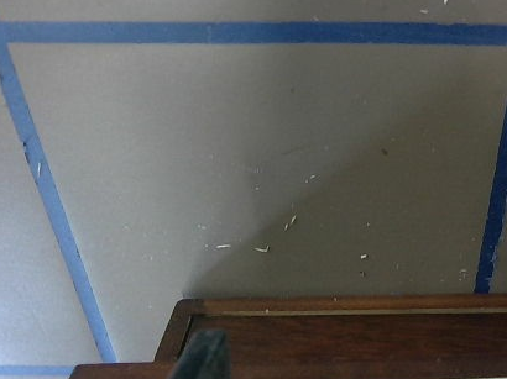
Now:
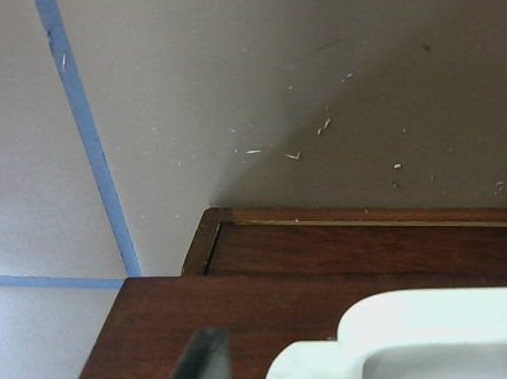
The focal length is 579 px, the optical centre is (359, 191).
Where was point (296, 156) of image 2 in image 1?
[264, 249]
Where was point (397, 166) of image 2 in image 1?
[363, 256]
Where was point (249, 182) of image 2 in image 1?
[220, 274]
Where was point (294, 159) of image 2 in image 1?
[264, 253]
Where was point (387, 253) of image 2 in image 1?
[354, 344]
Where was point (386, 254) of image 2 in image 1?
[353, 346]
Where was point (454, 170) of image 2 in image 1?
[418, 260]
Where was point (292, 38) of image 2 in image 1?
[257, 146]
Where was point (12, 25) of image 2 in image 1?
out of view
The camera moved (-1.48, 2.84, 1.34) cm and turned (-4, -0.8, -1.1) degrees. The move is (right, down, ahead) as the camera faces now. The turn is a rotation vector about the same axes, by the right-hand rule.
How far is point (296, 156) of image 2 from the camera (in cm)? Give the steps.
Same point in image 1: (264, 249)
Lens distortion: small
Without the rotation = (264, 249) rotated by (4, 0.8, 1.1) degrees = (272, 207)
Disparity in y = 207 − 156 = 51 px
Pixels from centre = 207 − 191 = 16 px
Depth = (focal length × move down − pixels from centre × move ahead) ÷ disparity = (579 × 2.84 − 16 × 1.34) ÷ 51 = (1644.36 − 21.44) ÷ 51 = 1622.92 ÷ 51 = 31.8 cm
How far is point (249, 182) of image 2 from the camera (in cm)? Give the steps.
Same point in image 1: (220, 274)
Lens distortion: small
Without the rotation = (220, 274) rotated by (4, 0.8, 1.1) degrees = (228, 230)
Disparity in y = 230 − 182 = 48 px
Pixels from centre = 230 − 191 = 39 px
Depth = (focal length × move down − pixels from centre × move ahead) ÷ disparity = (579 × 2.84 − 39 × 1.34) ÷ 48 = (1644.36 − 52.26) ÷ 48 = 1592.1 ÷ 48 = 33.2 cm
